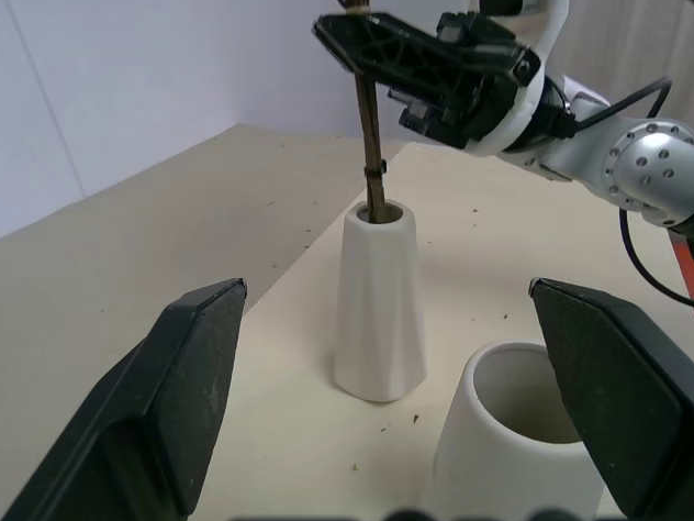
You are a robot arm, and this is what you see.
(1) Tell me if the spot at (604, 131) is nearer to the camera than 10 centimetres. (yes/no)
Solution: No
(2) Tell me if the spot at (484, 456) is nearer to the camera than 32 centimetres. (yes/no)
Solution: Yes
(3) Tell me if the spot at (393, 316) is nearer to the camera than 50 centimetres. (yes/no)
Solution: Yes
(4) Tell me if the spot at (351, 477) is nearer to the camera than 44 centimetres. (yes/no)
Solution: Yes
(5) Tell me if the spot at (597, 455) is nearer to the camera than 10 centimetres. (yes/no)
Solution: Yes
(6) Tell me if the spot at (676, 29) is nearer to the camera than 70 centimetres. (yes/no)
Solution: No
